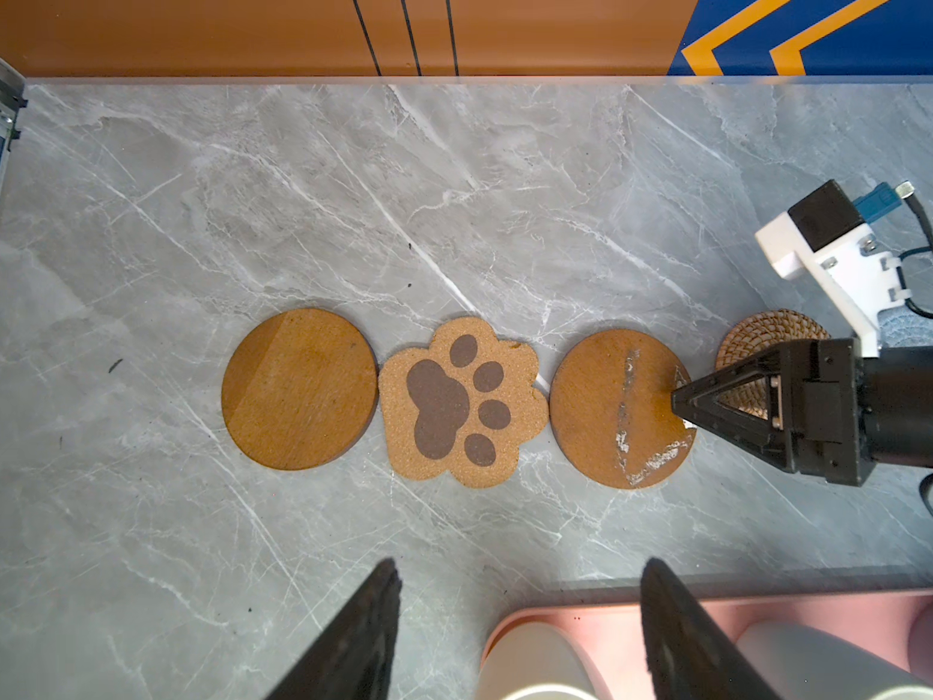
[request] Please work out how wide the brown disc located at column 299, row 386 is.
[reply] Probably around 4.3 in.
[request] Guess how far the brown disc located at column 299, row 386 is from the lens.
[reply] That's 11.5 in.
